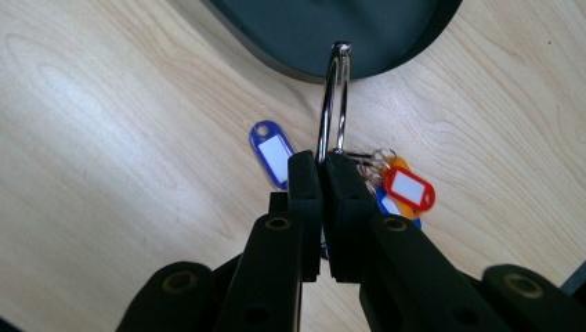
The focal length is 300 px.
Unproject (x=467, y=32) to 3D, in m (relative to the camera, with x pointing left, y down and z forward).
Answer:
(-0.120, -0.091, 0.204)

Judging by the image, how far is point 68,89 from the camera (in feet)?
0.58

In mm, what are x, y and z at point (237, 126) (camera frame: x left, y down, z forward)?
(35, -25, 192)

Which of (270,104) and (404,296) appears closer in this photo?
(404,296)

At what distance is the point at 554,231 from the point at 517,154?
7.4cm

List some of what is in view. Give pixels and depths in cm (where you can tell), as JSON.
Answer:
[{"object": "blue tag", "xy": [274, 152], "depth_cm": 19.1}, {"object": "red tag", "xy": [411, 188], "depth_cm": 20.4}, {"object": "large metal key ring", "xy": [333, 97]}]

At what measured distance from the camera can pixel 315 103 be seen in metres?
0.20

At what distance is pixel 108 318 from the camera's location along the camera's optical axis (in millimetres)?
198

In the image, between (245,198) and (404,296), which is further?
(245,198)

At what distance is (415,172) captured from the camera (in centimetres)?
21.3

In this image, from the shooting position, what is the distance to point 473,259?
229 mm

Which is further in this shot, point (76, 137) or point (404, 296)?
point (76, 137)

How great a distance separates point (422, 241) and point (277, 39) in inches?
6.24

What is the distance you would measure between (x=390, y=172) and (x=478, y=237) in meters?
0.09

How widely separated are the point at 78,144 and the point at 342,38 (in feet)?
0.58

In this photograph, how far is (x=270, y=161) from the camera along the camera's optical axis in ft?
0.63

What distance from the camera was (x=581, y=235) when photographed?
0.24 metres

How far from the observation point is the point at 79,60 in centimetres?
17.5
